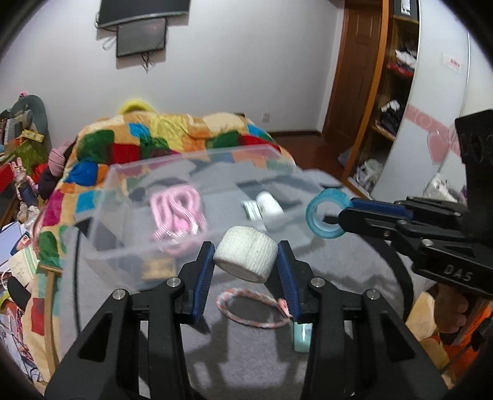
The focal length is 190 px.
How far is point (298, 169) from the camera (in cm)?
24.8
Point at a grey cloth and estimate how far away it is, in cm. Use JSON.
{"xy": [238, 361], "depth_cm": 11.9}
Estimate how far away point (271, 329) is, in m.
0.15
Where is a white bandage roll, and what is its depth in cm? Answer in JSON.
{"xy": [245, 253], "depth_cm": 10.4}
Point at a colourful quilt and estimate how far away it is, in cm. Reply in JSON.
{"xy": [134, 136], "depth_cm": 58.7}
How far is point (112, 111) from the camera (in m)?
1.15
